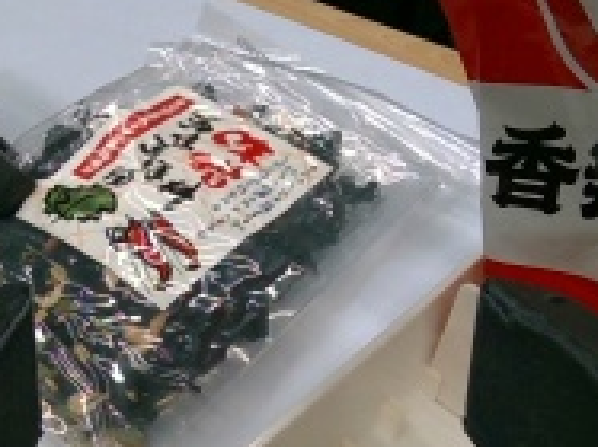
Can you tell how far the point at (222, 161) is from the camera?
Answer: approx. 13.6 in
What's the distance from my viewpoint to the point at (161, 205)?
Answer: approx. 12.2 in
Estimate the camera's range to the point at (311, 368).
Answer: approx. 11.0 in
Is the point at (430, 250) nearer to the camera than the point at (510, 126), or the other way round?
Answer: the point at (510, 126)
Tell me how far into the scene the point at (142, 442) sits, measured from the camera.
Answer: approx. 9.2 in
